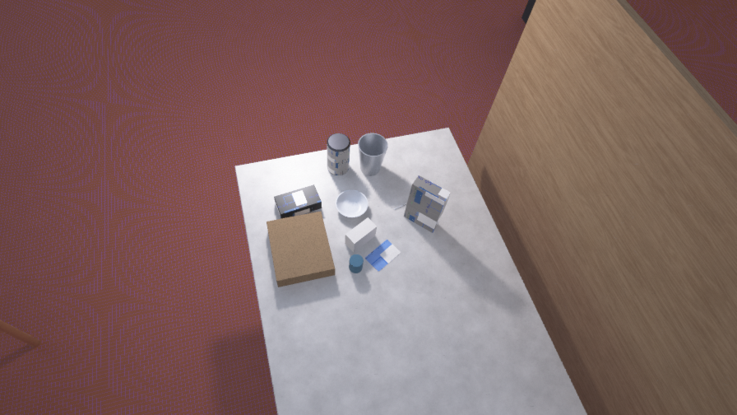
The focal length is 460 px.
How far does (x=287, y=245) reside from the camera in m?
1.20

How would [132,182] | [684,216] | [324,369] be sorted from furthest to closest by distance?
[132,182]
[324,369]
[684,216]

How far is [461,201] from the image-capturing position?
1.36 m

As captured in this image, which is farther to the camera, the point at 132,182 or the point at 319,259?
the point at 132,182

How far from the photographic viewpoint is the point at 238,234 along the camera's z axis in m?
1.95

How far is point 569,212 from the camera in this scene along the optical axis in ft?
3.99

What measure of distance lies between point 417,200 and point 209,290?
3.332 ft

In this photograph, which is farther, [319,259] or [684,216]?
[319,259]

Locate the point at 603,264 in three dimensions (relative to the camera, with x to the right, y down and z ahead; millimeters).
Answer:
(575, 140, 1130)

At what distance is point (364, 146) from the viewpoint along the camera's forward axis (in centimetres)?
135.6

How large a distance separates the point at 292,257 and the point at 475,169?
833mm

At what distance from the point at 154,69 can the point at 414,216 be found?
1.83 meters

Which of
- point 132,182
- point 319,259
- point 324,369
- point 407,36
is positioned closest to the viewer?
point 324,369

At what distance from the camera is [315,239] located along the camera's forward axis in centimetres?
121.7

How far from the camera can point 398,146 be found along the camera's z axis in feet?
4.77

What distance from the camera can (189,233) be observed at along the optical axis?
6.337 ft

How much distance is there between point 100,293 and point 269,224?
0.98 meters

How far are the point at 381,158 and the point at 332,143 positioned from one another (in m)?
0.14

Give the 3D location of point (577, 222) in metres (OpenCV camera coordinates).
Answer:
(0.540, 0.039, 1.195)

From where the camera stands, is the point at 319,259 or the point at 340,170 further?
the point at 340,170

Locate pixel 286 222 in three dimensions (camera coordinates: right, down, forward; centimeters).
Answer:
(-21.9, 4.1, 123.7)

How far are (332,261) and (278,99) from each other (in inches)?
55.51

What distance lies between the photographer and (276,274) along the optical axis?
115.8 cm
